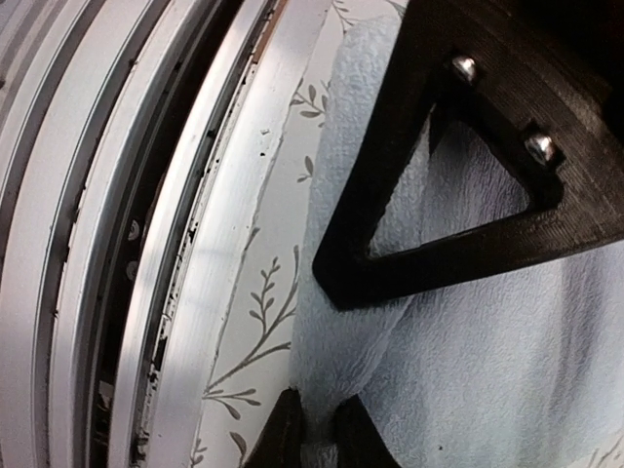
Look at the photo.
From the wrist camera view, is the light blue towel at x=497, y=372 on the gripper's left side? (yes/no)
no
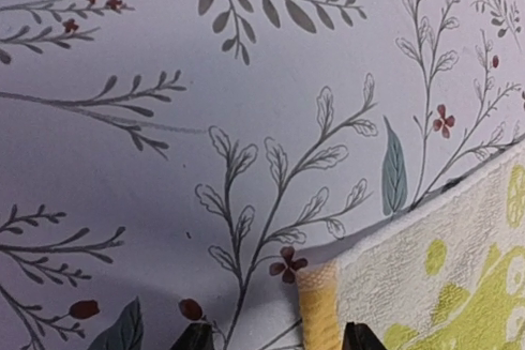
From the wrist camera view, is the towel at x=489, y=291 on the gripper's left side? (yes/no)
no
